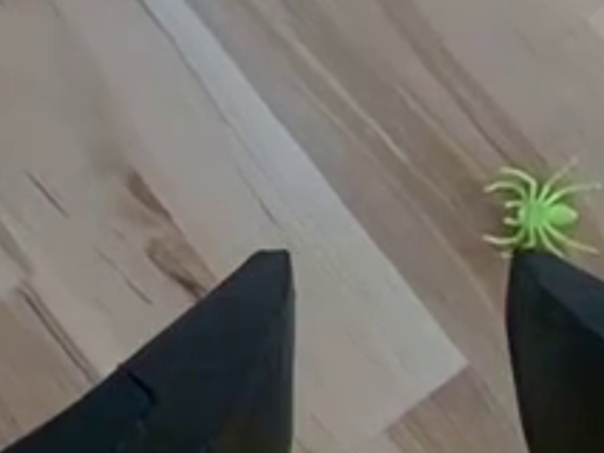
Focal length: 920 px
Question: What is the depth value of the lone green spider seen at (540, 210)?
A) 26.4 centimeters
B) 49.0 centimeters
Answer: A

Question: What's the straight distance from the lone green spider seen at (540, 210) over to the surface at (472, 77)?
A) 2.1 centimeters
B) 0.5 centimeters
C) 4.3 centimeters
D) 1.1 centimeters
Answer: C

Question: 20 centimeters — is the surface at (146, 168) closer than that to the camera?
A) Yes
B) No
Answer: B

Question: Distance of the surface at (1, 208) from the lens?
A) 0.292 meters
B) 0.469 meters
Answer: A

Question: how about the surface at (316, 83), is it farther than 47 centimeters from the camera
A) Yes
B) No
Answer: B

